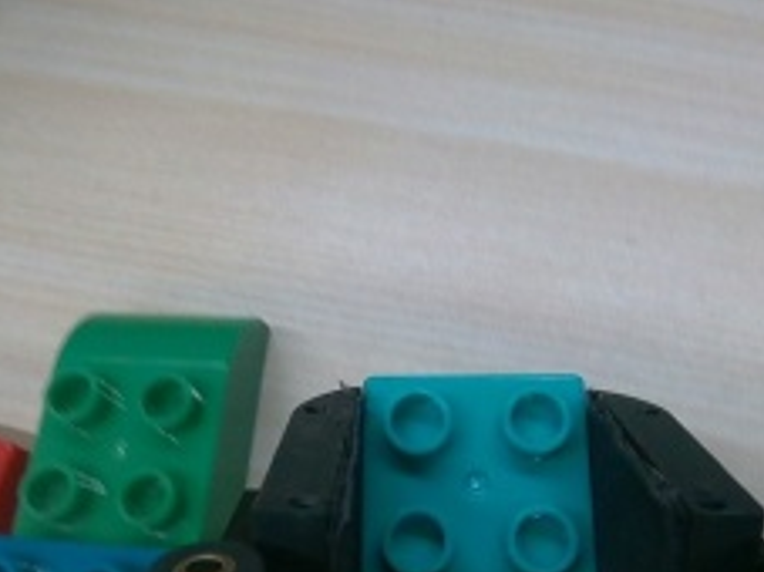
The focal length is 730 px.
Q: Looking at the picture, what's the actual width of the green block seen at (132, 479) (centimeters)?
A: 3
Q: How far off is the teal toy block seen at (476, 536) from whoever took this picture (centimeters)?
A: 10
